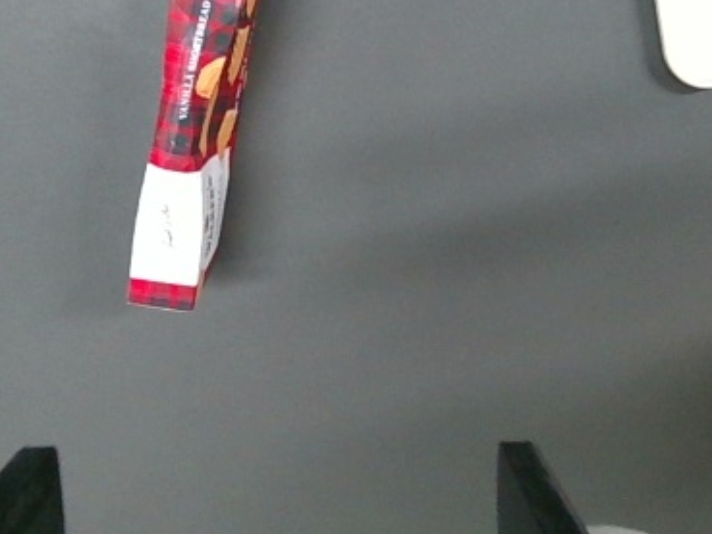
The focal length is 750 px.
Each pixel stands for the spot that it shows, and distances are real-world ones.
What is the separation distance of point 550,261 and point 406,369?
0.139 m

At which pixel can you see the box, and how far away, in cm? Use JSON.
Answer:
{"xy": [193, 159], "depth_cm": 47.4}

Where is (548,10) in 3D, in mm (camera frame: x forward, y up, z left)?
(516, 180, -135)

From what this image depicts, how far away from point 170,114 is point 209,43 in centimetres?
5.2

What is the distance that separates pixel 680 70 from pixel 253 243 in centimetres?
33.4

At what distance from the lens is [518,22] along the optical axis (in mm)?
517

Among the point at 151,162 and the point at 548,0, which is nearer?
the point at 151,162

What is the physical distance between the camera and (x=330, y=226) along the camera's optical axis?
555 mm

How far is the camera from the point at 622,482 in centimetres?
64.4

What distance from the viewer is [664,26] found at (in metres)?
0.524

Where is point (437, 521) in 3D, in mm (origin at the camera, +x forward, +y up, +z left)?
(644, -211, -67)

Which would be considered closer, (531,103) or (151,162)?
(151,162)

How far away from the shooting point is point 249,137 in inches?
20.85

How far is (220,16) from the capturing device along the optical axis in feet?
1.442

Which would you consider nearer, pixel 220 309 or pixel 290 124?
pixel 290 124

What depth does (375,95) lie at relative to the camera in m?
0.526

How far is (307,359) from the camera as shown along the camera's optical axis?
58.8cm

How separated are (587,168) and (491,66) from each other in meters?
0.107
